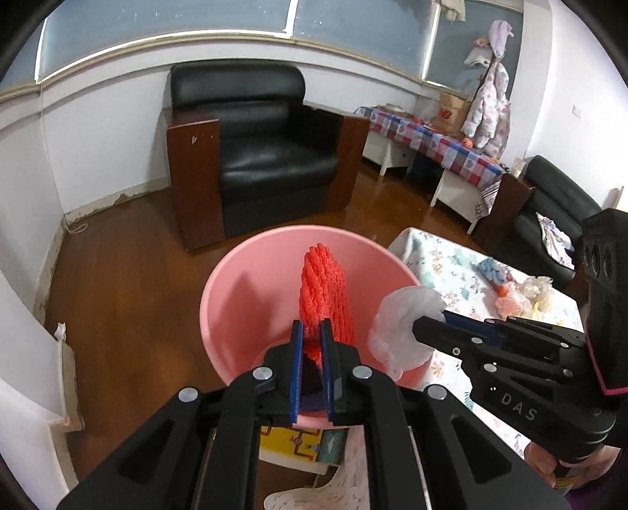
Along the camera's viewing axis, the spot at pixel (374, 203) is 1.50 metres out.
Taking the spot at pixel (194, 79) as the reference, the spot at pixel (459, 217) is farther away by 0.76 metres.
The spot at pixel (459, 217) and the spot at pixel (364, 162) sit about 1.00 metres from each other.
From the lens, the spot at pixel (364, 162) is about 2.09 metres away.
